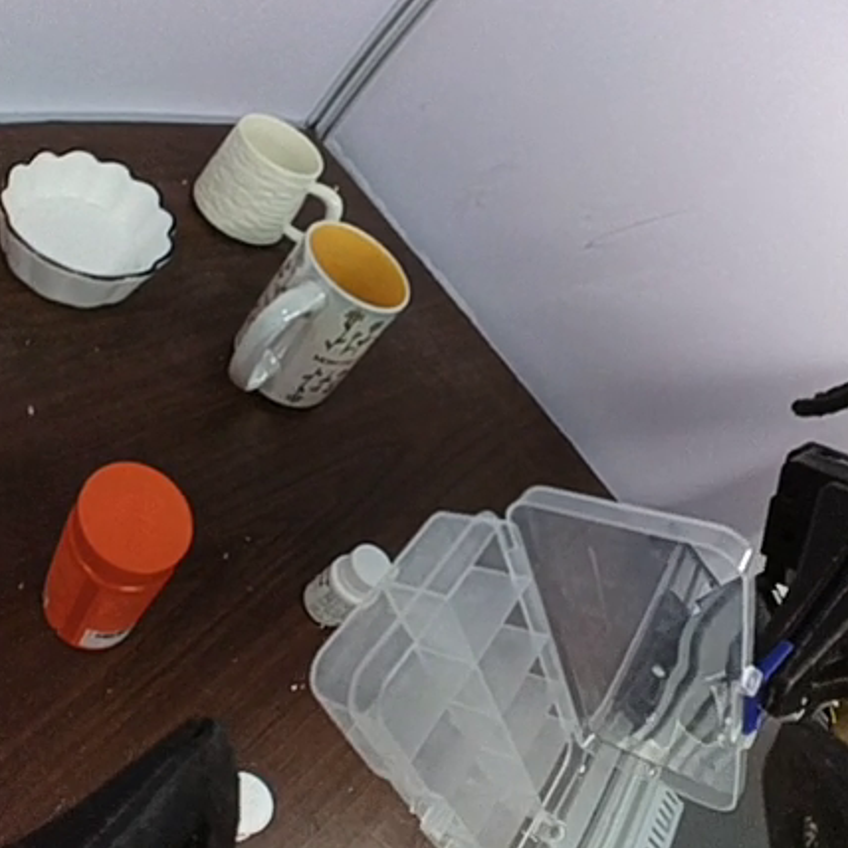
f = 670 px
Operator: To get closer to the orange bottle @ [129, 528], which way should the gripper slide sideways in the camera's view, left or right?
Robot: left
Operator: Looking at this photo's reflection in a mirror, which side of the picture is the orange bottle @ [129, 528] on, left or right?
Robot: right
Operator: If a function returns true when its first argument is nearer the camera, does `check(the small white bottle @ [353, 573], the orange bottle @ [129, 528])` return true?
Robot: no
